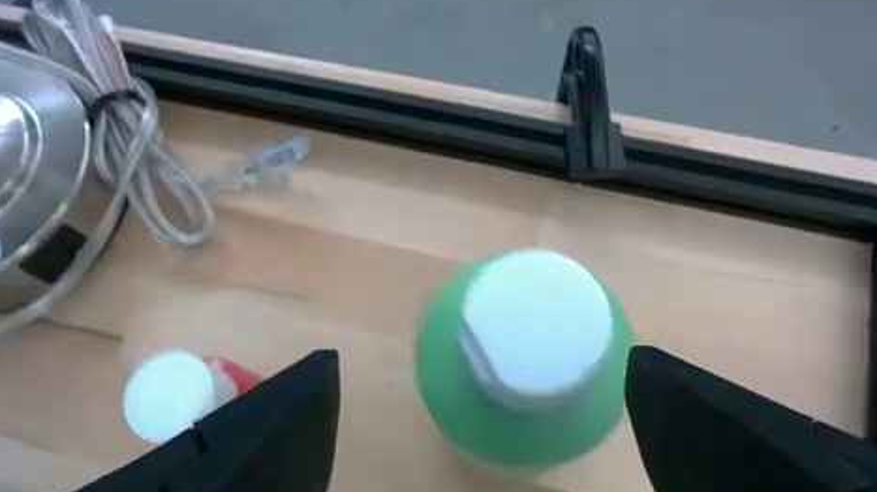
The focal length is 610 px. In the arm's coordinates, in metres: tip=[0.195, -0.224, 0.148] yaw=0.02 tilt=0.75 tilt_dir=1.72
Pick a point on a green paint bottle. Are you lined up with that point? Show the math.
Green paint bottle: at (523, 378)
Where the gripper would land, going straight down: (498, 378)
Offset right in the image ≈ 0.005 m
Offset up in the image ≈ 0.000 m
Image right, in the arm's axes = (cos(yaw), sin(yaw)) = (cos(0.02), sin(0.02)) = (1.000, 0.020)
Image up, in the arm's axes = (-sin(yaw), cos(yaw)) = (-0.020, 1.000)
Move = offset right × image right + offset up × image up = 0.005 × (1.000, 0.020) + 0.000 × (-0.020, 1.000) = (0.005, 0.000) m
New position = tip + move = (0.195, -0.224) + (0.005, 0.000) = (0.200, -0.224) m
Distance to move = √(0.005² + 0.000²) = 0.005 m
Lined up (within 0.02 m)? 0.005 < 0.02, so yes
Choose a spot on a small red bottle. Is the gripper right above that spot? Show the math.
Small red bottle: at (184, 393)
Where the gripper would land, going straight down: (498, 378)
Offset right in the image ≈ -0.090 m
Offset up in the image ≈ 0.010 m, after correcting for the viewing angle (in raw pixels, the point is below the landing spot)
Image right, in the arm's axes = (cos(yaw), sin(yaw)) = (cos(0.02), sin(0.02)) = (1.000, 0.020)
Image up, in the arm's axes = (-sin(yaw), cos(yaw)) = (-0.020, 1.000)
Move = offset right × image right + offset up × image up = -0.090 × (1.000, 0.020) + 0.010 × (-0.020, 1.000) = (-0.090, 0.008) m
New position = tip + move = (0.195, -0.224) + (-0.090, 0.008) = (0.105, -0.216) m
Distance to move = √((-0.090)² + 0.008²) = 0.090 m
Lined up (within 0.02 m)? 0.090 ≥ 0.02, so no
